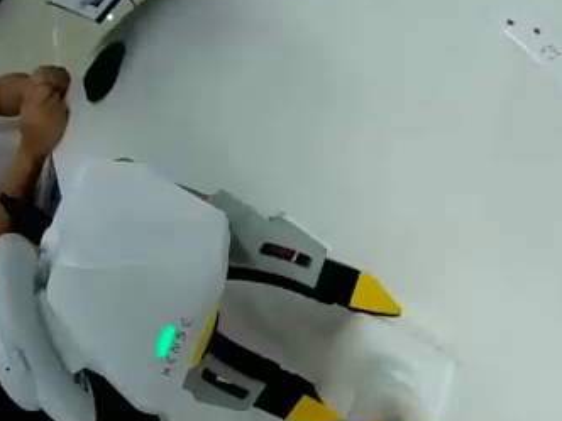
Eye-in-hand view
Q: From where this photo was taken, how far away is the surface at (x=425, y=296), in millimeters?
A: 290
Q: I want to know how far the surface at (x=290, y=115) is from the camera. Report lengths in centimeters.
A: 37.9
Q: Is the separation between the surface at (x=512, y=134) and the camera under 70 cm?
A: Yep.
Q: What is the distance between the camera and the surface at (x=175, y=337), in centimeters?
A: 9.7
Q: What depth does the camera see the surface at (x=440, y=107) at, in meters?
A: 0.329
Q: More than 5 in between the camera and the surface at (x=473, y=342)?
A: Yep.
